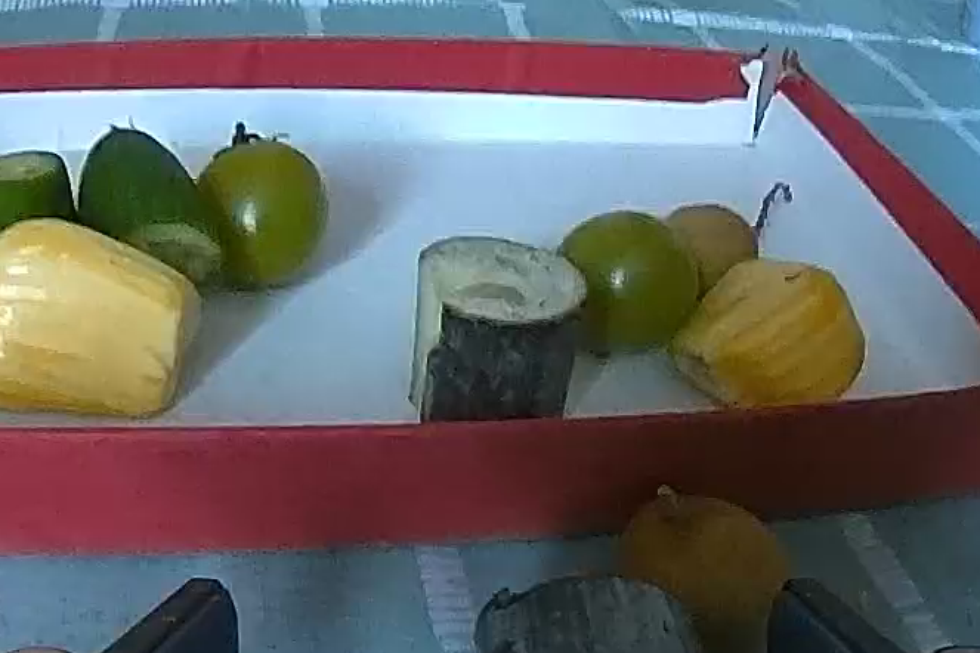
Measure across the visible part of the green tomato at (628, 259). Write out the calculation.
Physical size ≈ 3.3 cm
Endpoints: (616, 212), (652, 347)
Size in the image = √((652 − 616)² + (347 − 212)²) = 140 px
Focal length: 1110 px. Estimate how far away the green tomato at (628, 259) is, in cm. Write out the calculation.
Depth = focal length × physical size ÷ size in the image = 1110 × 3.3 ÷ 140 = 26.2 cm
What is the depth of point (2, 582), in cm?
18.6
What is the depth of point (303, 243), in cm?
26.6
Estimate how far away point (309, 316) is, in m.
0.267
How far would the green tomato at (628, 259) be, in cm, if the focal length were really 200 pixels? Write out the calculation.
Depth = focal length × physical size ÷ size in the image = 200 × 3.3 ÷ 140 = 4.7 cm
